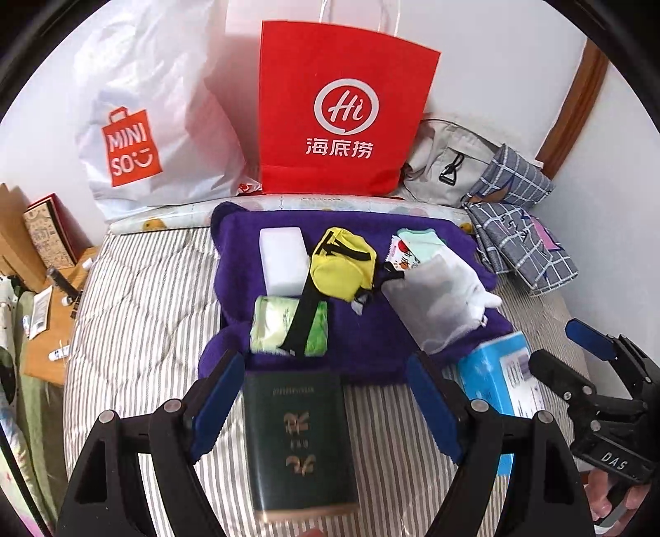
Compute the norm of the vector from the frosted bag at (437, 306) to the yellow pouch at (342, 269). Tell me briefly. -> I get 0.133m.
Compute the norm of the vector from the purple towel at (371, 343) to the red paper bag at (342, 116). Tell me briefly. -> I get 0.288m.
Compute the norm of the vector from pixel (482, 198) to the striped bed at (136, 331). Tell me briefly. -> I get 0.565m.
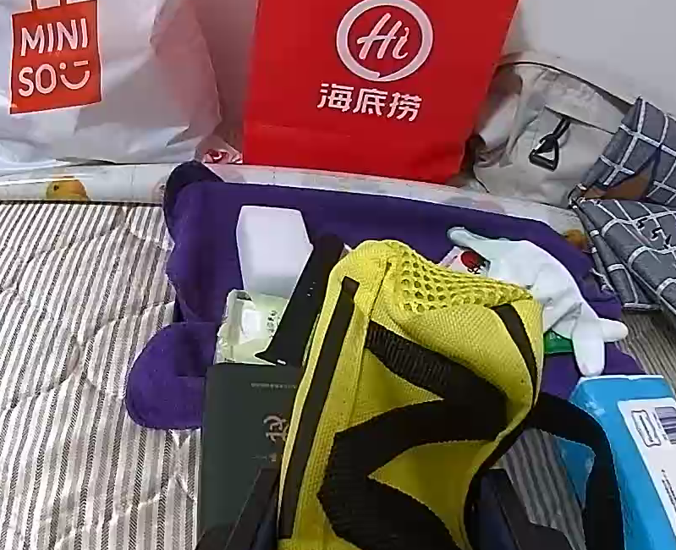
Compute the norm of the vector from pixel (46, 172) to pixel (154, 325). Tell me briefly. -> I get 0.195m.
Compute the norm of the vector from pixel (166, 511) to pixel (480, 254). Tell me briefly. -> I get 0.300m.
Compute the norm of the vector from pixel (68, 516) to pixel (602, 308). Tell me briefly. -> I get 0.422m.
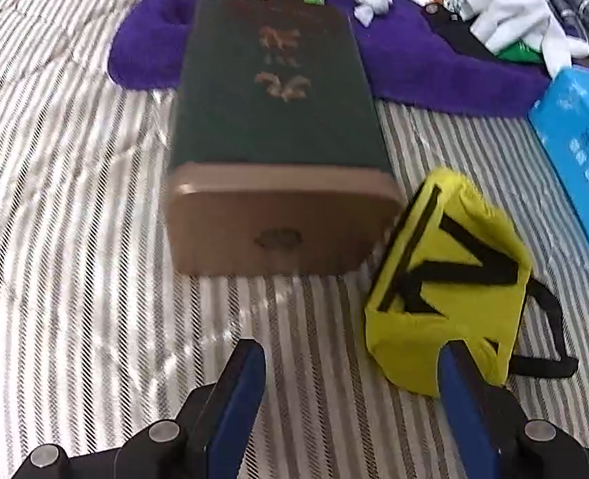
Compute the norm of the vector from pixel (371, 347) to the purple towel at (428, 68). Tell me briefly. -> I get 0.167m.
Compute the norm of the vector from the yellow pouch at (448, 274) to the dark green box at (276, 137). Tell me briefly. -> I get 0.102m.
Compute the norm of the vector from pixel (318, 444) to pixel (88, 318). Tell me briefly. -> I get 0.108m.
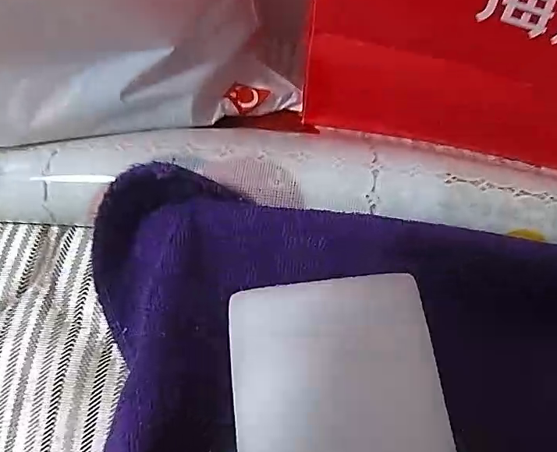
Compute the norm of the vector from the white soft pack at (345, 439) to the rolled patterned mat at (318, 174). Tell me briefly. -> I get 0.097m.
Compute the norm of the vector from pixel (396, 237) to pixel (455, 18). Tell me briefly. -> I get 0.098m.
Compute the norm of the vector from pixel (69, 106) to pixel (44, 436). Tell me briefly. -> I get 0.122m.
